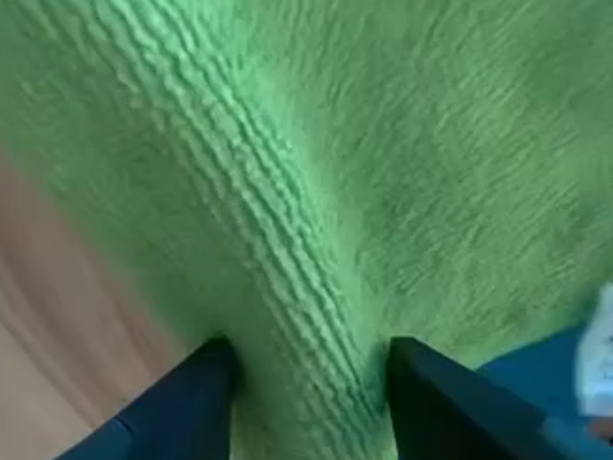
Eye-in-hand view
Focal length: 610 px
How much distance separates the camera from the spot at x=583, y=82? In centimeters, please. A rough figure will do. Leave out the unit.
18
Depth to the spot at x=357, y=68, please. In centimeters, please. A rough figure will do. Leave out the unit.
17
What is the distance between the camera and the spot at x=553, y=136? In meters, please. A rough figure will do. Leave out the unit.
0.19
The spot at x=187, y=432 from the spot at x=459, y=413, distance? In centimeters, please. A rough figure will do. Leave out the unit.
3
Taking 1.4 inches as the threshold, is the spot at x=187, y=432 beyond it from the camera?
Yes.
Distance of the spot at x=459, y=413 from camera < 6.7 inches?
Yes.
